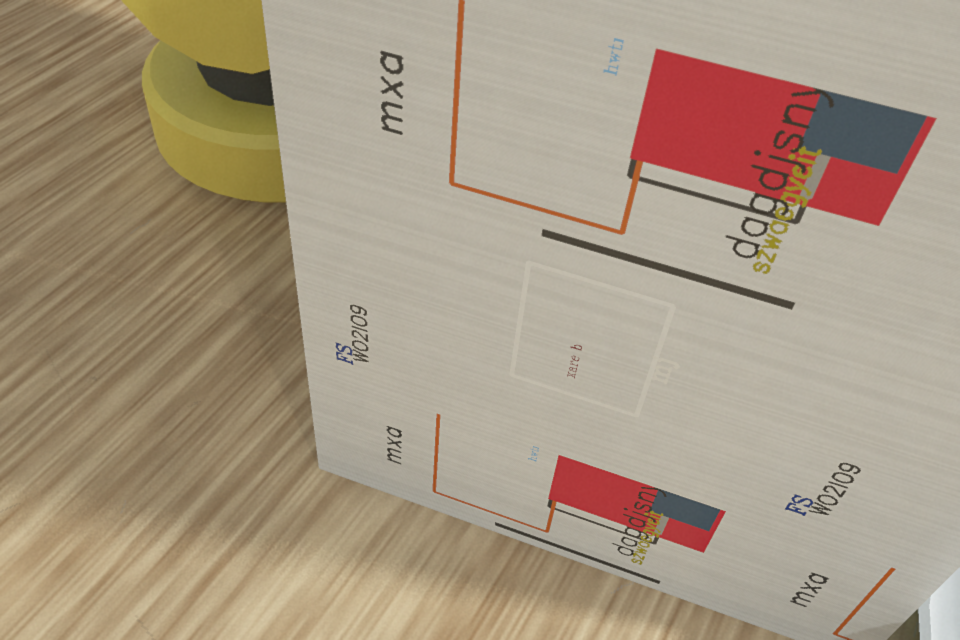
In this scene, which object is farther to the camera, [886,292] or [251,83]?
[251,83]

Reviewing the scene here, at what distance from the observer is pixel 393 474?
281 millimetres

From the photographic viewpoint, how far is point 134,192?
37.9cm

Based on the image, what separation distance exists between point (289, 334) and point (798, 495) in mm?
190

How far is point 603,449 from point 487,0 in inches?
4.83

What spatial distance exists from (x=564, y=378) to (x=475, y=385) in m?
0.03

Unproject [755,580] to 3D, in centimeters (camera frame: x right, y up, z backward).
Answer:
(7.7, -7.3, -25.3)

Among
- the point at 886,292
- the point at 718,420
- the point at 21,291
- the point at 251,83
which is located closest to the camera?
the point at 886,292

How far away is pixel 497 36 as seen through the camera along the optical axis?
16.0 cm

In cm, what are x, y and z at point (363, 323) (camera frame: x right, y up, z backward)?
(-3.0, -0.1, -23.2)

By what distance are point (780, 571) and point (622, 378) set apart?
0.263 feet

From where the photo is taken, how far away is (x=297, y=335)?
33.3 cm

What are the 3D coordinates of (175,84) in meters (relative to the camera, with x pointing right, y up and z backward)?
(-0.126, 0.098, -0.373)

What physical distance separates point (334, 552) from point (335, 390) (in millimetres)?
54

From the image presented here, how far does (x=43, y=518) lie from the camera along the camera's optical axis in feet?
0.91

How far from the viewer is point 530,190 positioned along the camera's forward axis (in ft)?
0.60

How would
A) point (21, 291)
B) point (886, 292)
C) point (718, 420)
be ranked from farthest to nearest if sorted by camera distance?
point (21, 291) > point (718, 420) > point (886, 292)

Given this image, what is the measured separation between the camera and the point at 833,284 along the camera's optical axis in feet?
0.56

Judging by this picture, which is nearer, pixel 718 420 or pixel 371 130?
pixel 371 130

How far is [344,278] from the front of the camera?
0.22m

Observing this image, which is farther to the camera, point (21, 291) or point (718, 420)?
point (21, 291)

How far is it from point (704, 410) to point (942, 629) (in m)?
0.11

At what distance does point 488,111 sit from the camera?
0.17 metres
